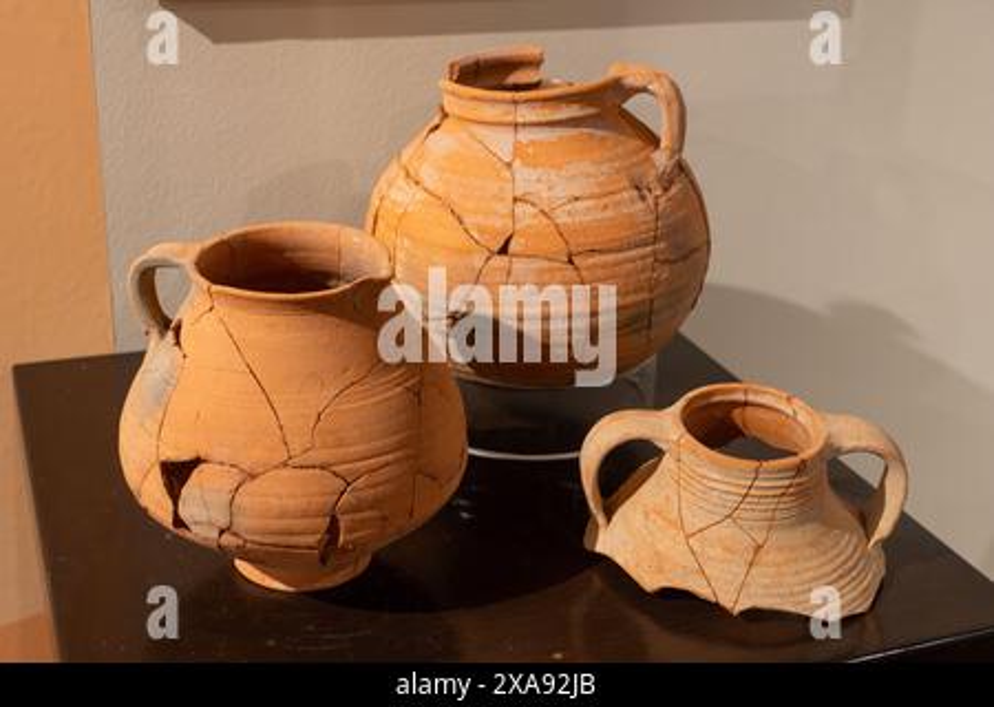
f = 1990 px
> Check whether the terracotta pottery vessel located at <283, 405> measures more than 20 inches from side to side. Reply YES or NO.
NO
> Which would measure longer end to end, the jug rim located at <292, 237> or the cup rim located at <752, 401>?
jug rim
